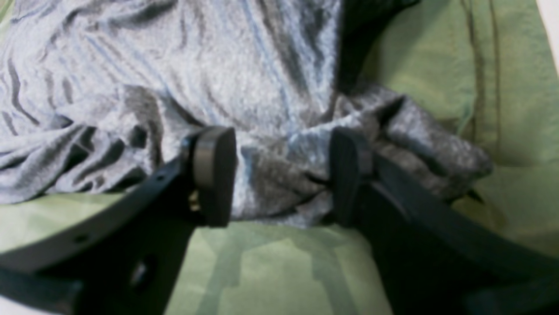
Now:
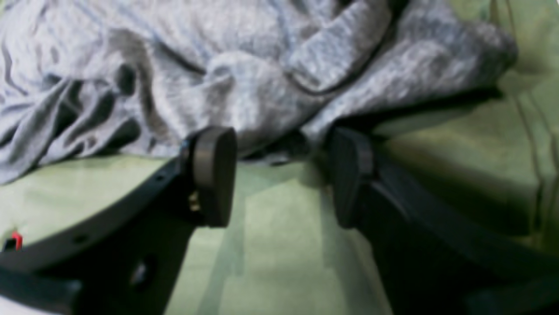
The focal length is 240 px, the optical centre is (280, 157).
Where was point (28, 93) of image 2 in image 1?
[37, 122]
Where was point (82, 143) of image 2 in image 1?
[91, 183]
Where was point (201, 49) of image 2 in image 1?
[209, 110]
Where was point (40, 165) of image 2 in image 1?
[46, 193]
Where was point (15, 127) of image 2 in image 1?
[22, 158]
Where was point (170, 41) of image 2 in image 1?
[181, 98]
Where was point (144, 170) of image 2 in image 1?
hidden
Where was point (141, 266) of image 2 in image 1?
on the gripper
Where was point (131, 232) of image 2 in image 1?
on the gripper
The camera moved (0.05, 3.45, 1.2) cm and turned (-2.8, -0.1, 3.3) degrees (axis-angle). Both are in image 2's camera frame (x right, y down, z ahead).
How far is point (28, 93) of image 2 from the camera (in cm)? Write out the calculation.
Same point in image 1: (37, 122)
Lens distortion: too large to triangulate
Depth by eye ≈ 26.8 cm
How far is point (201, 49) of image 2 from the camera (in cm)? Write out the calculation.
Same point in image 1: (209, 110)
Lens distortion: small
Without the rotation = (209, 110) rotated by (2.8, 0.1, -3.3) degrees = (206, 102)
Parallax in y = 102 - 49 = 53 px
Pixels from centre = 102 - 157 = -55 px
Depth = (focal length · move down - pixels from centre · move ahead) / parallax = (240 · 3.45 - (-55) · 1.2) / 53 = (828 - (-66)) / 53 = 894 / 53 = 16.9 cm
